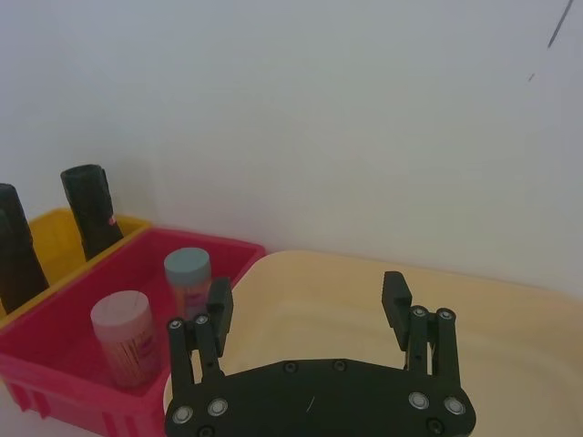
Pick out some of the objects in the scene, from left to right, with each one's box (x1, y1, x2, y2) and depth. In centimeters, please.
- red plastic bin: [0, 228, 265, 437]; 35.8 cm
- yellow plastic bin: [0, 208, 151, 328]; 54.3 cm
- black cylindrical container: [0, 184, 48, 312]; 37.9 cm
- black cylindrical container: [61, 165, 123, 260]; 41.9 cm
- pink lidded bottle: [91, 290, 160, 388]; 30.6 cm
- beige plastic tray: [220, 251, 583, 437]; 36.9 cm

